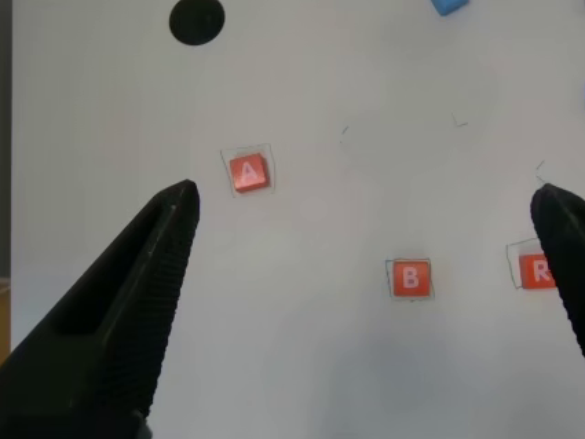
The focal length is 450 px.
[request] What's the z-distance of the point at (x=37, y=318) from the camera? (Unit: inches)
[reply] 17.3 inches.
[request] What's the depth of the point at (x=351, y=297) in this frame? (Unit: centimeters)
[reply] 40.1 centimeters.
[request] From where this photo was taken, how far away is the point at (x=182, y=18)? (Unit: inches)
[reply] 18.3 inches.
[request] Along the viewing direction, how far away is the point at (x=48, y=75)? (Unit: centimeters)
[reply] 47.9 centimeters.
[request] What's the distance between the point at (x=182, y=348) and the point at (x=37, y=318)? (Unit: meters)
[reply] 0.145 meters.
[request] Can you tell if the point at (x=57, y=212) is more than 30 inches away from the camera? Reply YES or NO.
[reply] NO.
